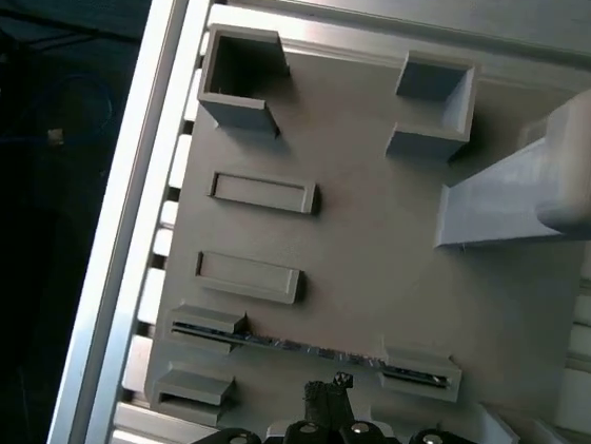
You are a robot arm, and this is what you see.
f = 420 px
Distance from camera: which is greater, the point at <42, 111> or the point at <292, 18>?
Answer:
The point at <42, 111> is more distant.
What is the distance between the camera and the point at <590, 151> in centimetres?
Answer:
I'd say 8 centimetres.
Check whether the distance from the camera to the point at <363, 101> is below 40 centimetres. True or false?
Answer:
true
